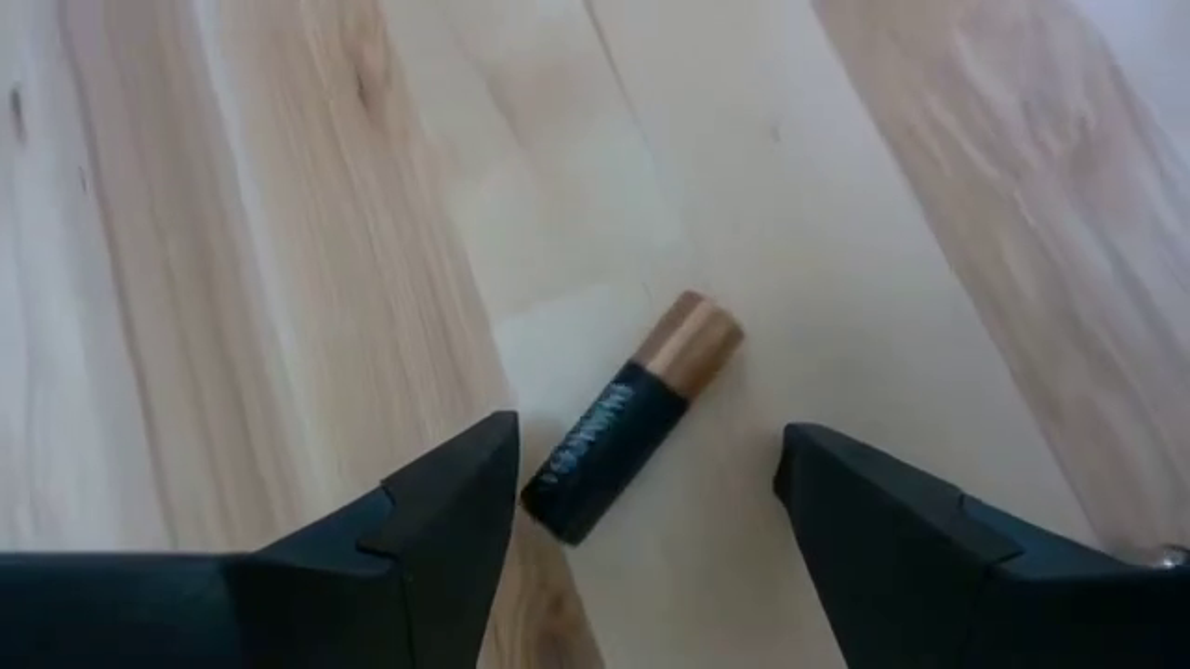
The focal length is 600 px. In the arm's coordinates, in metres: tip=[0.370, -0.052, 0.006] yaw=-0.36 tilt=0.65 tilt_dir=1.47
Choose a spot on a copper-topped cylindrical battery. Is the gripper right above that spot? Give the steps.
Copper-topped cylindrical battery: pixel (605, 448)
Where the gripper would land: (656, 444)
Error right in the image ≈ -0.007 m
Error up in the image ≈ -0.002 m
Image right, in the arm's axes = (cos(yaw), sin(yaw)) = (cos(-0.36), sin(-0.36)) = (0.936, -0.352)
Image up, in the arm's axes = (-sin(yaw), cos(yaw)) = (0.352, 0.936)
Move = error right · image right + error up · image up = -0.007 · (0.936, -0.352) + (-0.002) · (0.352, 0.936) = (-0.007, 0.001) m
Target = tip + move = (0.370, -0.052) + (-0.007, 0.001) = (0.363, -0.051) m
Length of the move = √((-0.007)² + 0.001²) = 0.007 m
Lined up (within 0.02 m)? 0.007 < 0.02, so yes
